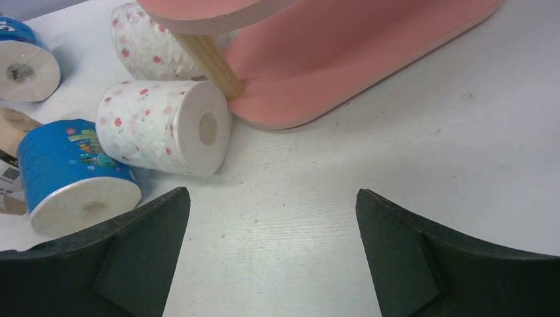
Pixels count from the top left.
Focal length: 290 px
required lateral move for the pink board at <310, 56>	Right
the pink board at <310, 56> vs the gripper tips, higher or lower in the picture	Higher
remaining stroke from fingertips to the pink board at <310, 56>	0.244 m
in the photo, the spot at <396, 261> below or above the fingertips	Below
